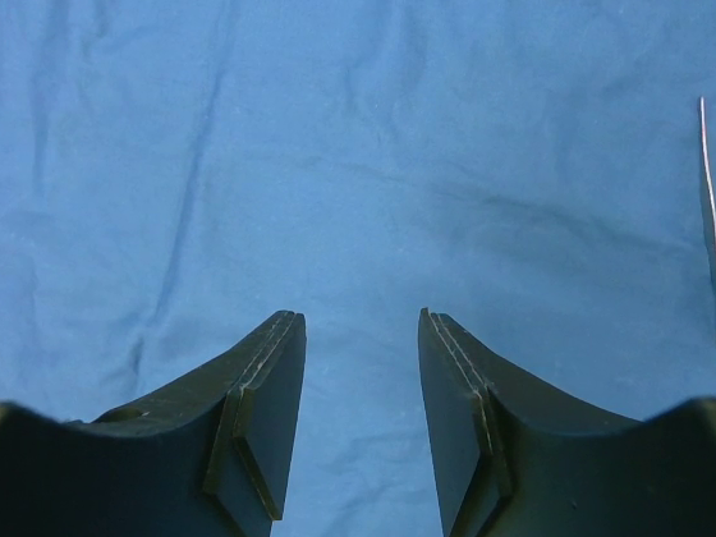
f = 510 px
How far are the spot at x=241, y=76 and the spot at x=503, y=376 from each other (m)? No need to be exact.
0.26 m
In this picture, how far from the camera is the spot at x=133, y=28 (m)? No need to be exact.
0.30 m
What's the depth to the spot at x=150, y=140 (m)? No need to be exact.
0.31 m
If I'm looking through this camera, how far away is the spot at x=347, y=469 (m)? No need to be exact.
0.32 m
